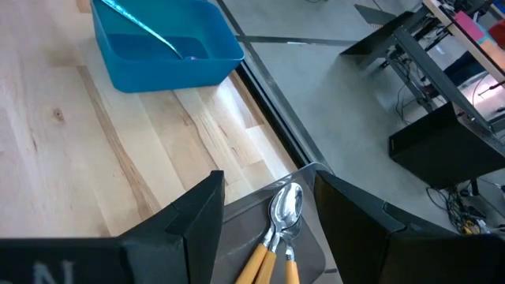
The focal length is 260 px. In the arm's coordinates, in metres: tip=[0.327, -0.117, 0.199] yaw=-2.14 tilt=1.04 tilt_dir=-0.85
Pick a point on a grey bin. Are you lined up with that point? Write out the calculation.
Grey bin: at (307, 252)
Spot straight below the gripper: (175, 264)
Error right in the image: about 0.170 m
Error up in the image: about 0.027 m
Image right, in the arm's axes = (cos(yaw), sin(yaw)) = (cos(-2.14), sin(-2.14)) = (-0.539, -0.842)
Image up, in the arm's axes = (-sin(yaw), cos(yaw)) = (0.842, -0.539)
Move = error right * image right + error up * image up = 0.170 * (-0.539, -0.842) + 0.027 * (0.842, -0.539) = (-0.069, -0.158) m
Goal = tip + move = (0.327, -0.117) + (-0.069, -0.158) = (0.258, -0.275) m
Distance to move = sqrt((-0.069)^2 + (-0.158)^2) = 0.172 m
Lined up (within 0.02 m)? 0.172 >= 0.02, so no
